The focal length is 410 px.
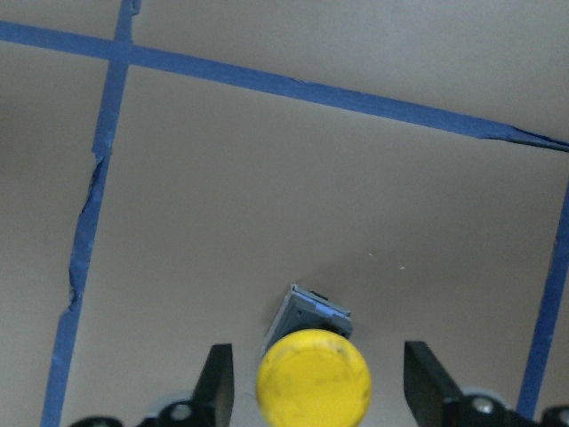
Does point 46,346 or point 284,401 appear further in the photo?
point 46,346

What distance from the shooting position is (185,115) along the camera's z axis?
8.09 inches

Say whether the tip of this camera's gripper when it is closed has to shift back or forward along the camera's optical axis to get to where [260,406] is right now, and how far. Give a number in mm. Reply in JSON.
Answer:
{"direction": "back", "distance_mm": 20}

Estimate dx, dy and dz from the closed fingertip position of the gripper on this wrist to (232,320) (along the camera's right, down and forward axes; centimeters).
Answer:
(-3.9, -0.4, 4.8)

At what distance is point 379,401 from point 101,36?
0.230 m

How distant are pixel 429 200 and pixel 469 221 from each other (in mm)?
23

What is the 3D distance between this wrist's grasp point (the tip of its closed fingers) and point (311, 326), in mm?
14

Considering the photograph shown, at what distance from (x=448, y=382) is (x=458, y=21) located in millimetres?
171

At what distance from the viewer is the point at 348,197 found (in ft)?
0.679

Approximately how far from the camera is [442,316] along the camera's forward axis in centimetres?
20.9

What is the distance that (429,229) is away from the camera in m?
0.208

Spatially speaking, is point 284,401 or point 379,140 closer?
point 284,401

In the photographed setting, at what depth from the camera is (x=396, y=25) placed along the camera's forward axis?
20.5 centimetres

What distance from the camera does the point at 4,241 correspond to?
0.207m

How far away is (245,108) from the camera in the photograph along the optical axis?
205mm

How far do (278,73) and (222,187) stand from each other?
63 millimetres

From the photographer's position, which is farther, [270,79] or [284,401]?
[270,79]

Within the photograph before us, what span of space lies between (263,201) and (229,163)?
0.083 ft

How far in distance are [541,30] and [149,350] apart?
253 mm

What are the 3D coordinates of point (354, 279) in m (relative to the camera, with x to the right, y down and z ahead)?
(0.034, 0.033, 0.208)

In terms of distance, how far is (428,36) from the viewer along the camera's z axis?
20.5 cm

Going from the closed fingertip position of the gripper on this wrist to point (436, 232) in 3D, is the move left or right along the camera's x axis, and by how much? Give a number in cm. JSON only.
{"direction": "right", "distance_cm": 6.3}

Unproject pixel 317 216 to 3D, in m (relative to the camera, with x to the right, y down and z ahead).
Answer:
(0.016, 0.002, 0.207)

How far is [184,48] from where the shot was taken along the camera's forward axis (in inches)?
8.05

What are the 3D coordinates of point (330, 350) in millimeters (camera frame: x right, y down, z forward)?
(14, 45, 135)
